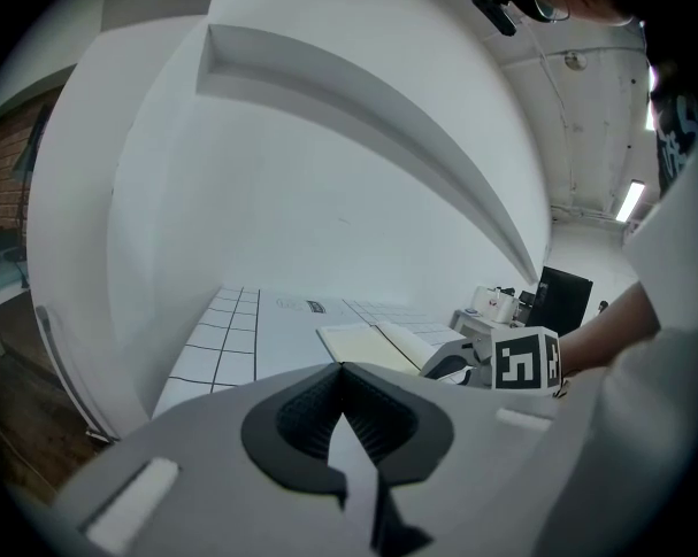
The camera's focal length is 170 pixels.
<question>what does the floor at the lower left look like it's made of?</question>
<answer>it looks like it's made of dark brown wood.</answer>
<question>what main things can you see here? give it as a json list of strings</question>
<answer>["notebook", "white table with black grid lines", "black gripper jaws", "cube with black and white marker patterns", "person's arm", "white wall", "ceiling light"]</answer>
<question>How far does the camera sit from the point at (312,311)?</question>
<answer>about 474 mm</answer>
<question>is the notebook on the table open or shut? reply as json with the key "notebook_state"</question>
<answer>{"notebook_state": "open"}</answer>
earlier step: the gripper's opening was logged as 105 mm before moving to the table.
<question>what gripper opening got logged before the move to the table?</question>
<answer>the gripper opening was logged as 105 mm.</answer>
